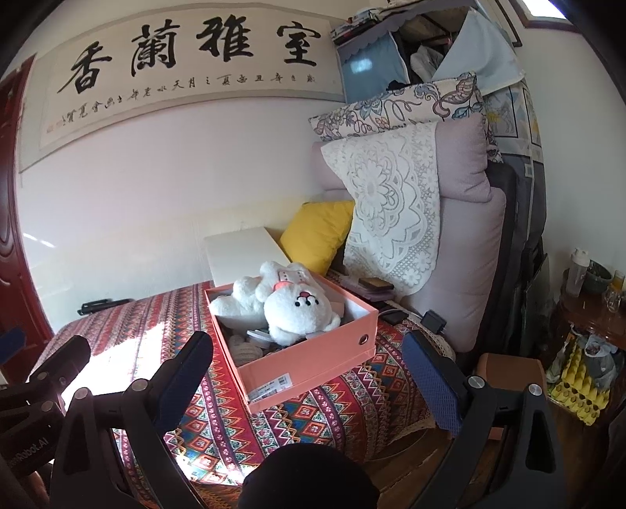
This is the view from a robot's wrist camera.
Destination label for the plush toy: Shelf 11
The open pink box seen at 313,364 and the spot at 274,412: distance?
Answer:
About 127mm.
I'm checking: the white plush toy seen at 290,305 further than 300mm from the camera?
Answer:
Yes.
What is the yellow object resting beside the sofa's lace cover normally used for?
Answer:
It is a cushion, which is normally used for support and comfort when sitting or reclining.
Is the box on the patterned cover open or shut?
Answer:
The box is open.
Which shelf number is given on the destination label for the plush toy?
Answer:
The destination label gives shelf 11.
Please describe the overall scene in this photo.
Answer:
The photo shows an indoor room with a colourful patterned cover in the foreground and a padded seat draped with white lace behind it. A container holding a soft toy rests on the cover, and a scroll of large black calligraphy hangs on the pale wall. Dark gripper parts are visible along the lower edge.
